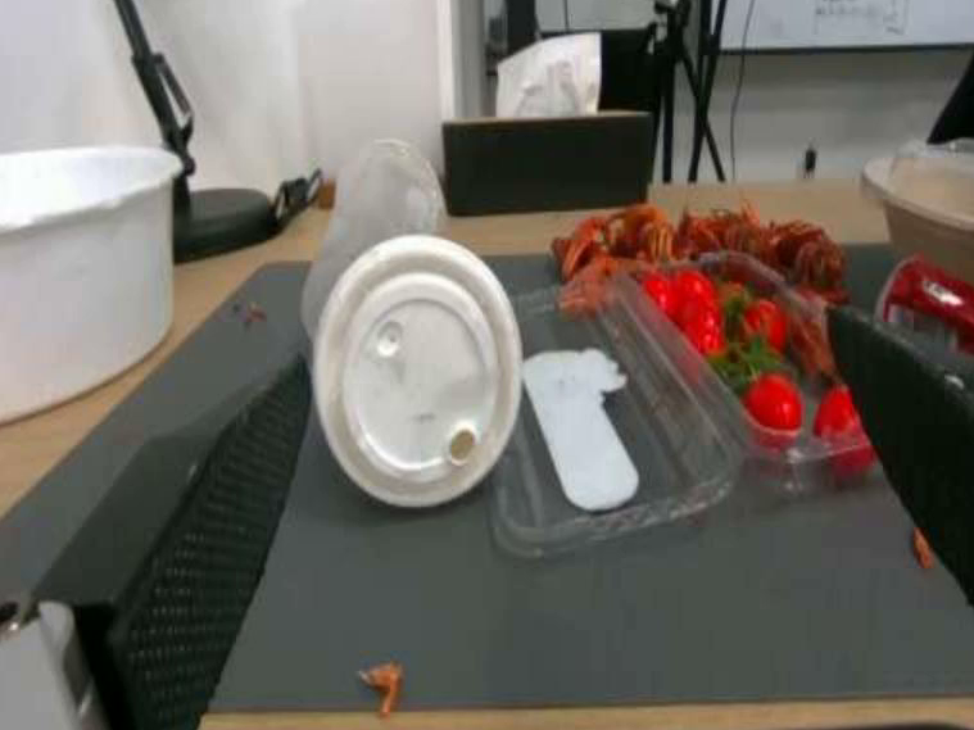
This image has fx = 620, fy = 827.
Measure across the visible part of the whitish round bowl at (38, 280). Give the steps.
Physical size ≈ 17.7 cm
Opposite edges: (38, 152), (38, 408)
Size in the image = 408 − 152 = 256 px
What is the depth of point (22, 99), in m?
0.727
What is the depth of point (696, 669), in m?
0.212
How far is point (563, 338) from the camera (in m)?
0.401
